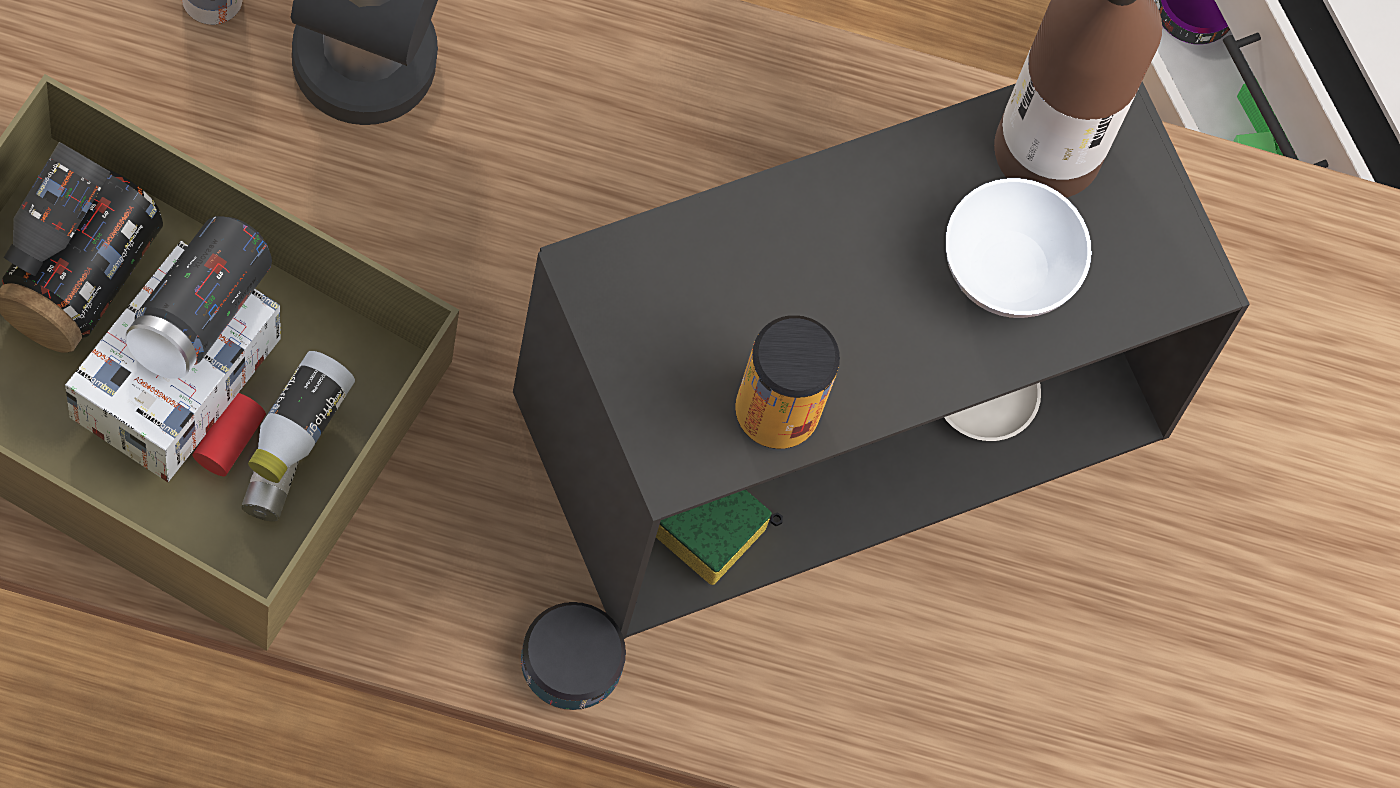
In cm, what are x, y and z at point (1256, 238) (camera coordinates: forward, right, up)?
(377.5, 48.8, 13.6)

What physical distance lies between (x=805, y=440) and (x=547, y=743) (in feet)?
1.338

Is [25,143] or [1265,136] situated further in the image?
[1265,136]

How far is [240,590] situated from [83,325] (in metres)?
0.289

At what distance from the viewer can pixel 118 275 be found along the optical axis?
3.586 meters

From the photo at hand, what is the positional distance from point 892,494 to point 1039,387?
158 mm

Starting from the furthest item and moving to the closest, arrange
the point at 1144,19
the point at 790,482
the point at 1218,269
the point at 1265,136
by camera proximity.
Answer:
the point at 1265,136 → the point at 790,482 → the point at 1218,269 → the point at 1144,19

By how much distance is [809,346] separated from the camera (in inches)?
127.03

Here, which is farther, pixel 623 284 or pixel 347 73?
pixel 347 73

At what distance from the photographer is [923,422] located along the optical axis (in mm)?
3347

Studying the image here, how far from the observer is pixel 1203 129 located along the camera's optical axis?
172.42 inches

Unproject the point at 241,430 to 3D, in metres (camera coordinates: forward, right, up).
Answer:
(3.580, -0.381, -0.030)

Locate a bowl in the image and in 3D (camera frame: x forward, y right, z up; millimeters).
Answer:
[1017,248], at (3402, 251, 115)

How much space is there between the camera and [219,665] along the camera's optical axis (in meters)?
4.477

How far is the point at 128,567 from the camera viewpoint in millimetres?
3553

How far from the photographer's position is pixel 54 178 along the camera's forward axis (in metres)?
3.520

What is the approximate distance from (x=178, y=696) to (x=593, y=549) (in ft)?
3.385

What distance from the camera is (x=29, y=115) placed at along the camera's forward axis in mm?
3584
